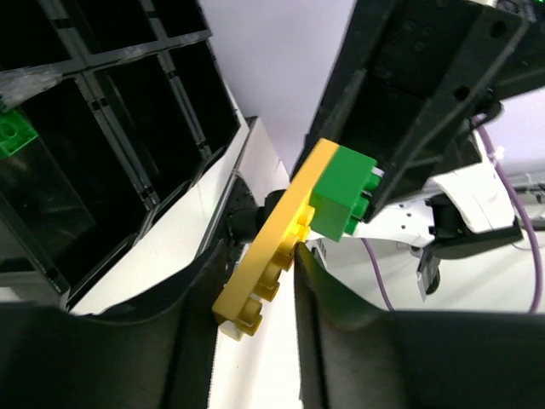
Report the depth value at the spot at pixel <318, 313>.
7.5 cm

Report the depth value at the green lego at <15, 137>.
27.2 cm

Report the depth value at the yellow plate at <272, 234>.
12.9 cm

